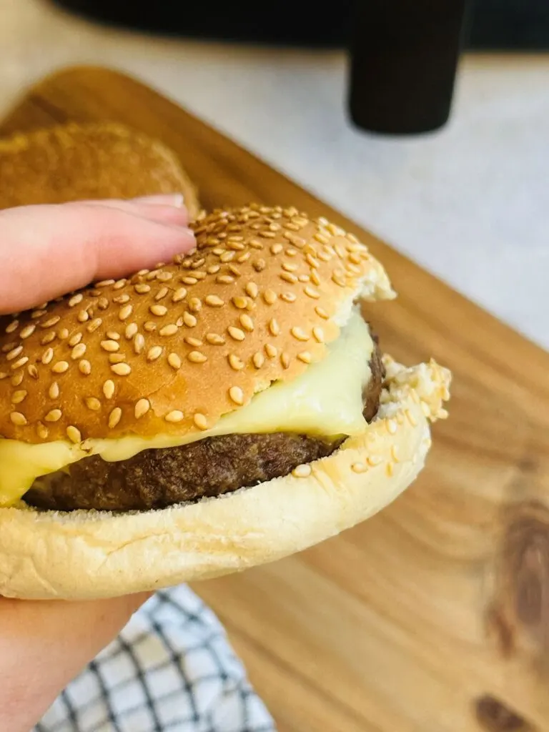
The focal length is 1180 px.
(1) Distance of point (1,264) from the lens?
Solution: 11.5 inches
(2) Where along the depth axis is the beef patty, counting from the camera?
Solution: 11.1 inches
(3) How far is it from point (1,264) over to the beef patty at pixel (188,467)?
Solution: 2.7 inches
